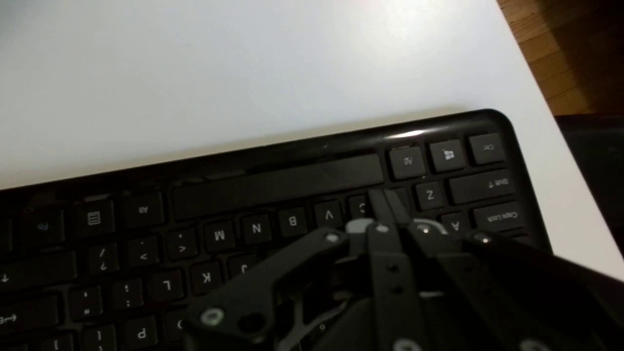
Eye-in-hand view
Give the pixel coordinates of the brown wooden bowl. Not found
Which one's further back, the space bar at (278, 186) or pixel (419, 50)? pixel (419, 50)
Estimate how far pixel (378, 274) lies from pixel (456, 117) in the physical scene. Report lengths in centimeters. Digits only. 14.4
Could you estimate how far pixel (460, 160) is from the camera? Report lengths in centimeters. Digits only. 19.9
